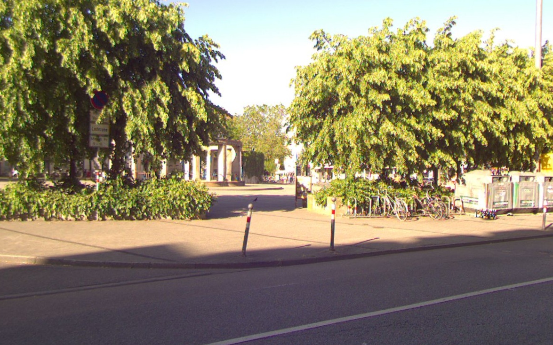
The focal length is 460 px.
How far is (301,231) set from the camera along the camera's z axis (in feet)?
38.4

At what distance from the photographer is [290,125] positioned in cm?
1850

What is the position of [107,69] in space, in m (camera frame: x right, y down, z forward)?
(-4.53, -2.64, 12.27)

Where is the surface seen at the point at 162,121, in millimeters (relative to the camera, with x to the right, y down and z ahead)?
(-3159, -1345, 12728)

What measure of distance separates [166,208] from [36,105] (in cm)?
453

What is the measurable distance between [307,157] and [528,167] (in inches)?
398

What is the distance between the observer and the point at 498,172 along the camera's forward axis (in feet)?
56.9

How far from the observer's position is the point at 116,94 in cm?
1306

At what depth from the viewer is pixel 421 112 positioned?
1631 centimetres

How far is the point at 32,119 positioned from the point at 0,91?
1512 millimetres

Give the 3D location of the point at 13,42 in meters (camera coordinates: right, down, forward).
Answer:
(-6.48, -3.10, 11.29)

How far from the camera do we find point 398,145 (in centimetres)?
1631

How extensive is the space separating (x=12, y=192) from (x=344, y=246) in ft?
30.6

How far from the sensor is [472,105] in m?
17.6

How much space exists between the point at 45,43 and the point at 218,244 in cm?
765

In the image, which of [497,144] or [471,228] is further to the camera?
[497,144]

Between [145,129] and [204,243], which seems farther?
[145,129]

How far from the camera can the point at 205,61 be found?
1490 centimetres

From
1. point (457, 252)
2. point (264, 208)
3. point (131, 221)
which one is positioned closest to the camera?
point (457, 252)

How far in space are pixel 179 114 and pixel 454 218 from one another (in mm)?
9305

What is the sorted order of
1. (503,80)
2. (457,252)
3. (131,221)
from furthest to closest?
(503,80)
(131,221)
(457,252)

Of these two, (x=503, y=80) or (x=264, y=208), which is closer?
(x=264, y=208)

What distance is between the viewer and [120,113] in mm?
14567
